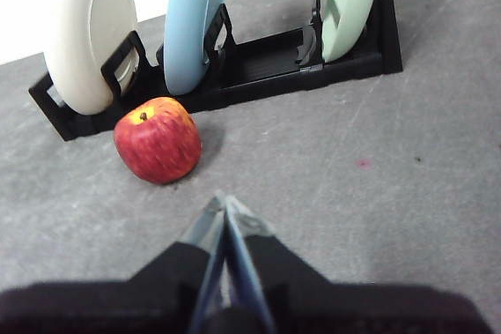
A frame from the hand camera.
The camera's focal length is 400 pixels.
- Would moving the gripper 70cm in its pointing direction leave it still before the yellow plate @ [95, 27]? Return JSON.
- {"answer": false}
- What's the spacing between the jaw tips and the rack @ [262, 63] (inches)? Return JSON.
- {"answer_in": 13.9}
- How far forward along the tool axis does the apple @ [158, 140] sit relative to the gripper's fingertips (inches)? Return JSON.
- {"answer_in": 7.2}
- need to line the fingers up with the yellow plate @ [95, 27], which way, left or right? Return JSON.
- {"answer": "left"}
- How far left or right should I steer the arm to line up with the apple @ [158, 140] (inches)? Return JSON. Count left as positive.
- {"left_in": 2.2}
